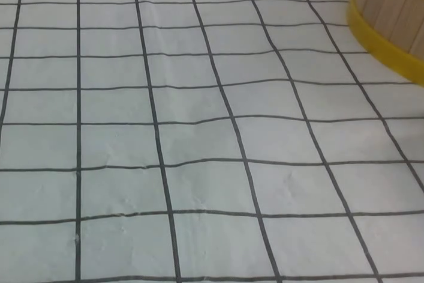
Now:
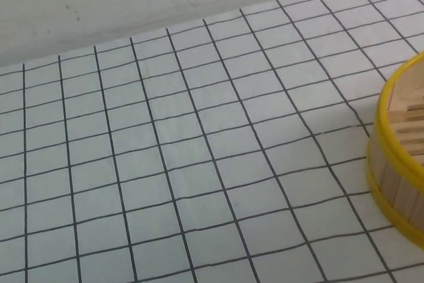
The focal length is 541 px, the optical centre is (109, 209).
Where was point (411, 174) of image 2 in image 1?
out of view
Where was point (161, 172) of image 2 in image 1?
out of view
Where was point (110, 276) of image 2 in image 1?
[50, 49]
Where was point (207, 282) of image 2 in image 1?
[160, 68]
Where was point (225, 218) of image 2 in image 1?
[191, 24]
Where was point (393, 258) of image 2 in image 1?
[365, 74]
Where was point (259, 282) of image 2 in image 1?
[218, 75]
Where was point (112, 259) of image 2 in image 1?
[56, 37]
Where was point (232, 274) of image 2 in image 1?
[190, 66]
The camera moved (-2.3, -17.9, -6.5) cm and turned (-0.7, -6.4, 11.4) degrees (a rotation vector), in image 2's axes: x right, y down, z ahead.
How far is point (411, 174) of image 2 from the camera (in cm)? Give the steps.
Same point in image 1: out of view, so can't triangulate
Depth ≈ 40.4 cm
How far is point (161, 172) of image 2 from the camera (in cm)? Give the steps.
Same point in image 1: out of view, so can't triangulate
Depth ≈ 55.3 cm
